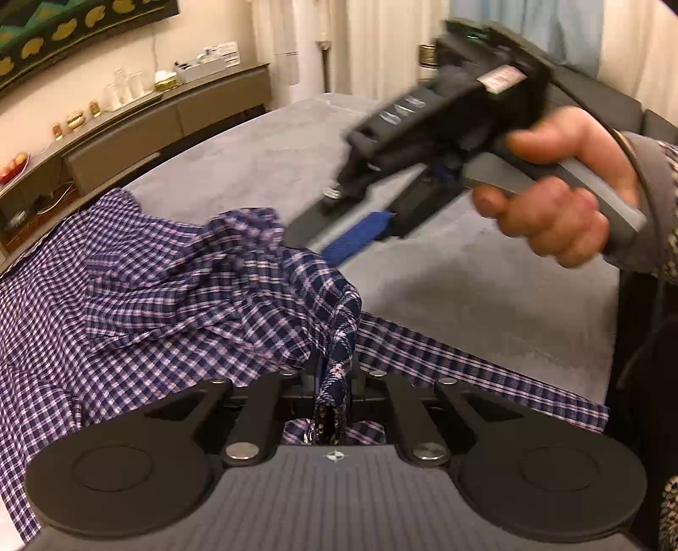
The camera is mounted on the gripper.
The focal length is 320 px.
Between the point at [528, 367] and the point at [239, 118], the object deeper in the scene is the point at [239, 118].
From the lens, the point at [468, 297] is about 22 cm away.
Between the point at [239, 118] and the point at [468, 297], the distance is 193 cm.
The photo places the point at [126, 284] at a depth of 24 cm.
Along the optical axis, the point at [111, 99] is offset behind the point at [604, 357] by 96 cm.
